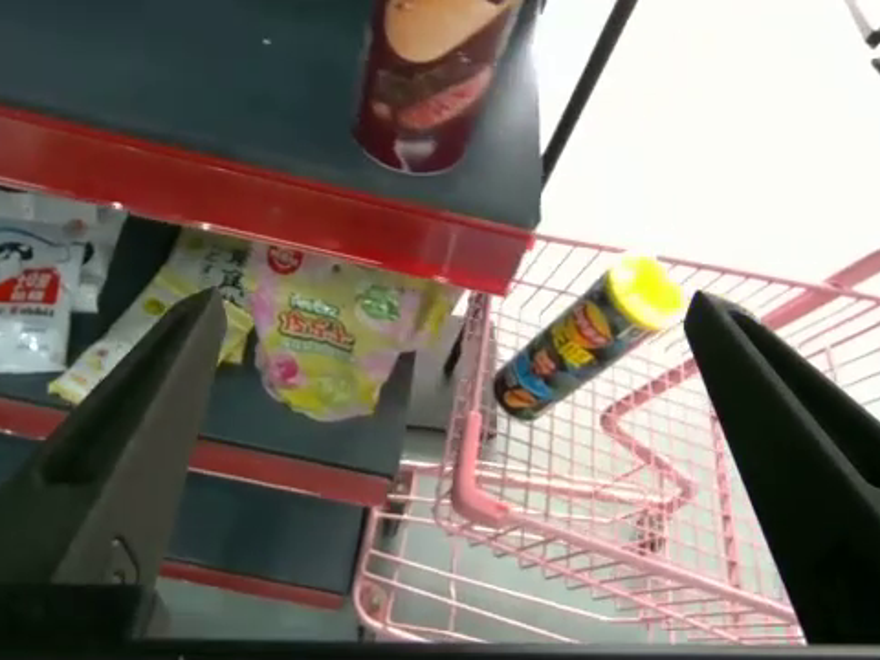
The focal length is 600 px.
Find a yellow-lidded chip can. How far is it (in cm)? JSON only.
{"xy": [583, 340], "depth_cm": 51.2}
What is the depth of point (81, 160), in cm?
30.1
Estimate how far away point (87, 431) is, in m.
0.083
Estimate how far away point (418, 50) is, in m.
0.262
